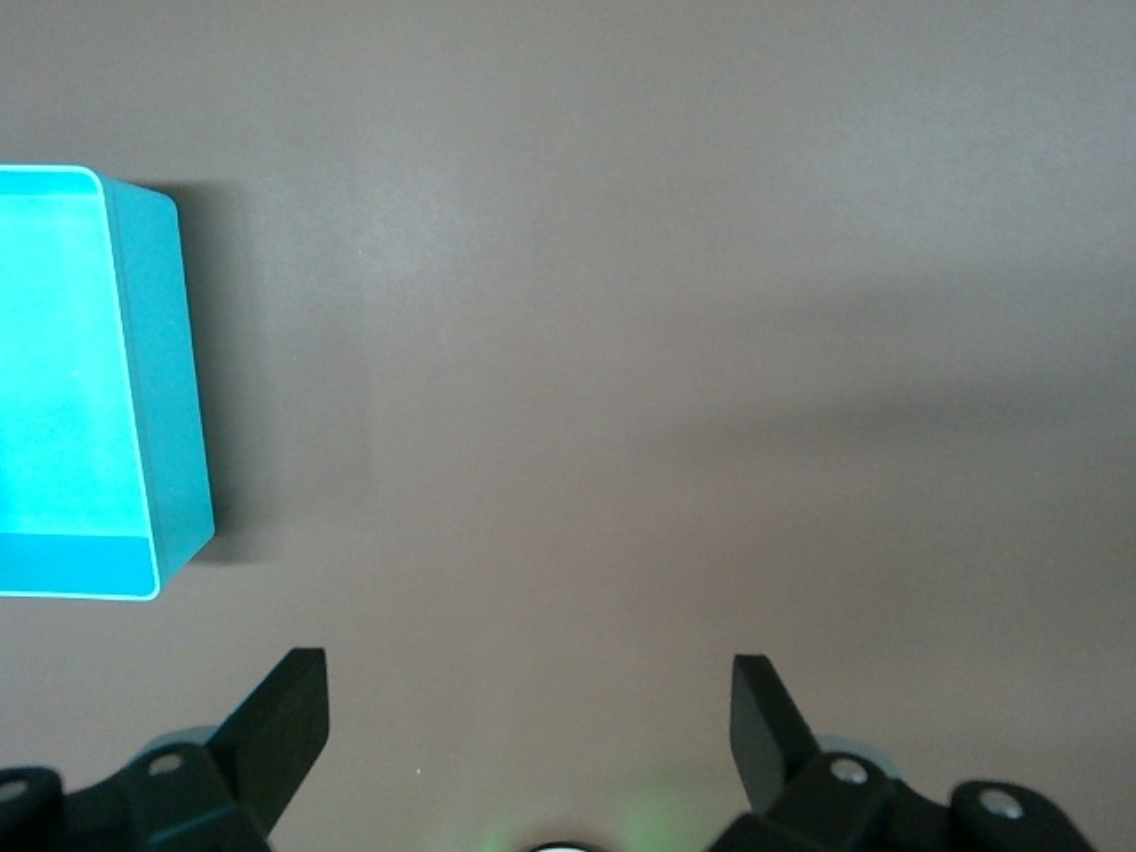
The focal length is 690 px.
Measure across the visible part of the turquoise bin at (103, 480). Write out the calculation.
Physical size ~ 31.9 cm
Opposite edges: (106, 178), (106, 597)
Size in pixels = 597 - 178 = 419 px
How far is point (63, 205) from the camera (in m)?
0.56
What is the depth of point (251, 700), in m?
0.13
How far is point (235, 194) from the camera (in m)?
0.56
